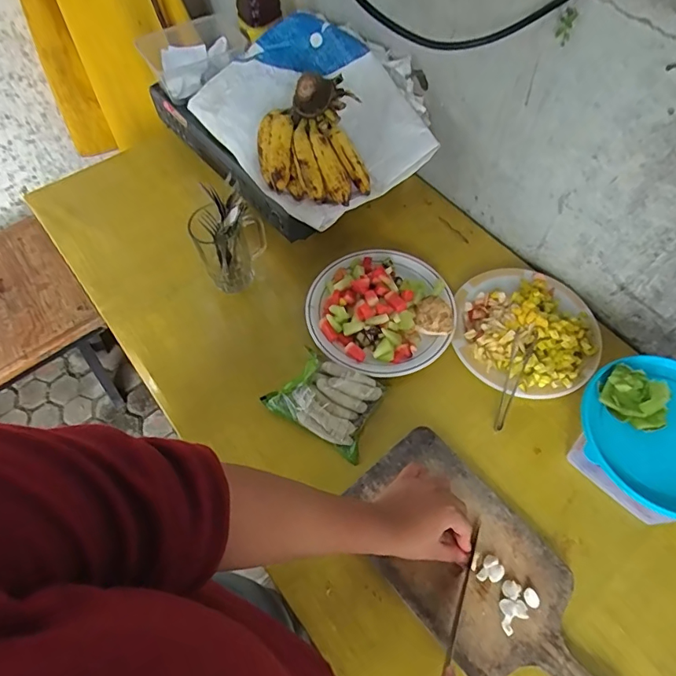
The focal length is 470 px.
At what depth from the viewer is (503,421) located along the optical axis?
630 millimetres

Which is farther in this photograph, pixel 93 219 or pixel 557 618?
pixel 93 219

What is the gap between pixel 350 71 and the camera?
75.2cm

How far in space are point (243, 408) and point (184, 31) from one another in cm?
72.0

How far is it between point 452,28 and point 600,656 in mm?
799

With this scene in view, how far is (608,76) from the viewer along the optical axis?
519 mm

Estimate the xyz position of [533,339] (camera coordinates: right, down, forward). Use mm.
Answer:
(280, 3, 670)

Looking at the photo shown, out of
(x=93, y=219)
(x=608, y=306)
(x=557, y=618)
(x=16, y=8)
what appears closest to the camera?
(x=557, y=618)

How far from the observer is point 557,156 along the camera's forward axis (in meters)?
0.630

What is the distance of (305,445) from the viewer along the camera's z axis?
2.090 feet

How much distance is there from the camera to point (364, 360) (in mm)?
670

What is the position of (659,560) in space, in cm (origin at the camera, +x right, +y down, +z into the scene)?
(39.0, 27.0, 56.6)

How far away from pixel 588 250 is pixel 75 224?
845mm

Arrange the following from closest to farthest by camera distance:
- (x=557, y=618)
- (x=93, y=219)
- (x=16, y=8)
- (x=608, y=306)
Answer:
(x=557, y=618)
(x=608, y=306)
(x=93, y=219)
(x=16, y=8)

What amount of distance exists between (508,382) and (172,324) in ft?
1.670

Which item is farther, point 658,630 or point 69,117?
point 69,117

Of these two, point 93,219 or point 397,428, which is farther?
point 93,219

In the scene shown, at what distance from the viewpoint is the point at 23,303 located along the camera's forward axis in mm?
1041

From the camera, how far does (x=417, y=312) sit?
2.273 feet

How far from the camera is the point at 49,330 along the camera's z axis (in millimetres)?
1017

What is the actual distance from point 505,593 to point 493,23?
68.0 centimetres

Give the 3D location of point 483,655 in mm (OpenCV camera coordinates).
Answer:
(157, 342, 504)

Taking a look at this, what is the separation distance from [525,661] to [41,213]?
39.05 inches
